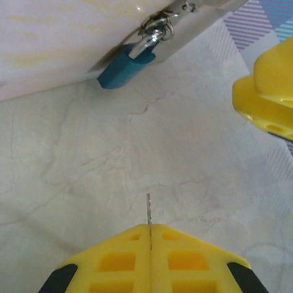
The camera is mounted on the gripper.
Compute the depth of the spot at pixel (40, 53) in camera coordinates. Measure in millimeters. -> roughly 80 mm
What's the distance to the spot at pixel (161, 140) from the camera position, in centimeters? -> roughly 17.5 cm
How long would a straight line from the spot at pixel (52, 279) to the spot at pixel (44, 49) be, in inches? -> roughly 2.7 in
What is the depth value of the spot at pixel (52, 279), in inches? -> roughly 2.3 in
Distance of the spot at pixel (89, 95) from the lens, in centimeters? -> roughly 13.9 cm
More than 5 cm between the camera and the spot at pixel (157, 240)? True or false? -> true
